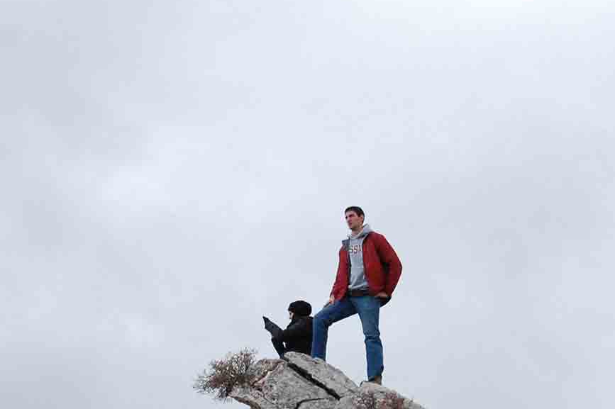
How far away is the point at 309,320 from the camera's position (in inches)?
1163

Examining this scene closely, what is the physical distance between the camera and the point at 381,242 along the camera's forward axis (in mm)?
28006

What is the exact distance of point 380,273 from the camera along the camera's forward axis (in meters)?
27.8

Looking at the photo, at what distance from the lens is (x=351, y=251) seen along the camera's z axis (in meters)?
27.9

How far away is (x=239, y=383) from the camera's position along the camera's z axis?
90.5 feet

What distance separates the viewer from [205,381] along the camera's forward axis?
2777 cm

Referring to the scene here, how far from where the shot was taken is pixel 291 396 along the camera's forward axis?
84.4ft

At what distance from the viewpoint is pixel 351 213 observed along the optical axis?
28.4 m

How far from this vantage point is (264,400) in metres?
25.8
